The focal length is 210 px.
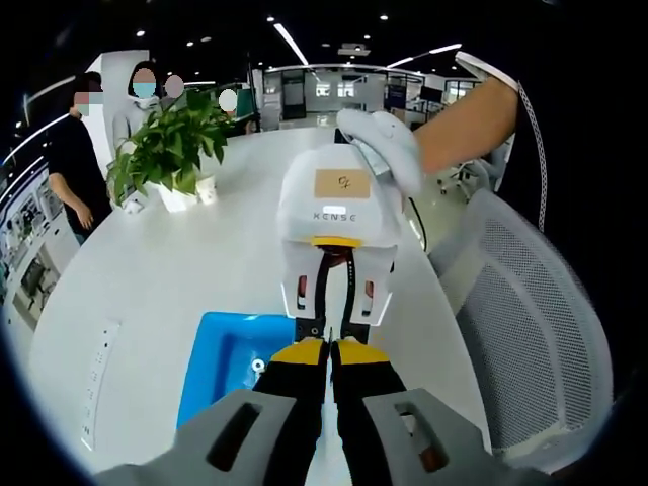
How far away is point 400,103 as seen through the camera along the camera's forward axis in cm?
406.1

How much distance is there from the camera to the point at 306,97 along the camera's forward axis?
431.4cm

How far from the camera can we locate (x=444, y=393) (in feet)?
0.59

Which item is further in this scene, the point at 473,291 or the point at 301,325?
the point at 473,291

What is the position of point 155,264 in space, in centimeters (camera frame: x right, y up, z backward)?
(-37.4, -4.5, -35.2)

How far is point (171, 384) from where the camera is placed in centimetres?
17.9

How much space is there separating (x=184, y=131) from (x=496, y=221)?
0.64m

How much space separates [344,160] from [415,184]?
1.49 inches

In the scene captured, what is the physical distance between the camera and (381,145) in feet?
0.31

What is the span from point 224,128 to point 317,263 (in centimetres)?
50.7

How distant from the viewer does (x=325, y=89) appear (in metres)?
4.18

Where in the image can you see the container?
[228,354]

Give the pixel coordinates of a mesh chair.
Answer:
[527,324]

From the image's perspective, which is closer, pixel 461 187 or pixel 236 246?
pixel 236 246

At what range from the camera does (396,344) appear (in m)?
0.24

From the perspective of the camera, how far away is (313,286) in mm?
160

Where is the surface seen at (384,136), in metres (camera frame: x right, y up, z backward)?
(0.028, 0.053, -0.093)

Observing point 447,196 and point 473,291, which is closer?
point 473,291

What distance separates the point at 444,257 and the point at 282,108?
18.018 feet
